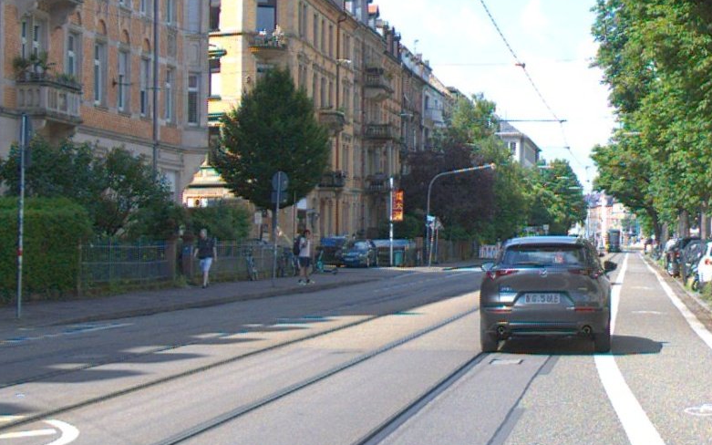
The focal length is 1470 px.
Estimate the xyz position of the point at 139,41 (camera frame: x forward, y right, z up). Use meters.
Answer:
(58.39, -8.37, 6.71)

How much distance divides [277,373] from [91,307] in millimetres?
15819

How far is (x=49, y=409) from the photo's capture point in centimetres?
1357

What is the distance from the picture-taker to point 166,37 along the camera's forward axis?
61.2 meters

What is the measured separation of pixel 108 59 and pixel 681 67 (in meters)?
23.6

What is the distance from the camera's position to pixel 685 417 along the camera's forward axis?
12.6 meters

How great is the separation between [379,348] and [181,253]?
85.2 ft

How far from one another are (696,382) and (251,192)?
52767mm

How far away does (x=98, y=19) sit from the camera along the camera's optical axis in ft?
177

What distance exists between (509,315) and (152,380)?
493 cm

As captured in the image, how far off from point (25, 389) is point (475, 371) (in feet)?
16.5

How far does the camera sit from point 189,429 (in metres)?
12.1

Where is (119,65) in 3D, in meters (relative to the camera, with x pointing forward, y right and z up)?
(56.19, -8.78, 5.62)

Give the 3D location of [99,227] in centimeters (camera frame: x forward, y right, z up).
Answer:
(3750, -635, -12)

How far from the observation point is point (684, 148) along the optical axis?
5116cm

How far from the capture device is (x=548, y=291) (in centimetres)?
1899

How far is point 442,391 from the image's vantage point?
15115 mm

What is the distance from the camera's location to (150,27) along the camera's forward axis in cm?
5970
